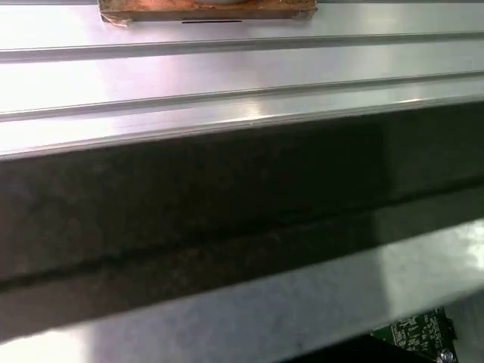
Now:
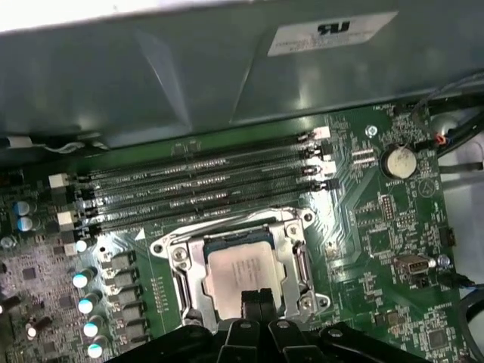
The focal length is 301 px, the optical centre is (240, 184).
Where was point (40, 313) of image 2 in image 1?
out of view
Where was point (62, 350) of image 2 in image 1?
out of view
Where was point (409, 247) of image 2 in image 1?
[412, 343]
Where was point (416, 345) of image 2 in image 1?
out of view
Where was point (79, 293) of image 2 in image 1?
out of view
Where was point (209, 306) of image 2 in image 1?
out of view
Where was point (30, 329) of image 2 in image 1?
out of view
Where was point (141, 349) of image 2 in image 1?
on the gripper
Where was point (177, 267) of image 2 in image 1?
out of view
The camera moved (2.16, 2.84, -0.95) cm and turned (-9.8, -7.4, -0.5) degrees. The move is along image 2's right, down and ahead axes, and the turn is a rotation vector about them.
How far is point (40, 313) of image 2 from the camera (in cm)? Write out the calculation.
Same point in image 1: out of view, so can't triangulate
Depth ≈ 17.3 cm
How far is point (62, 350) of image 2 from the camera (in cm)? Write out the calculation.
Same point in image 1: out of view, so can't triangulate
Depth ≈ 17.5 cm
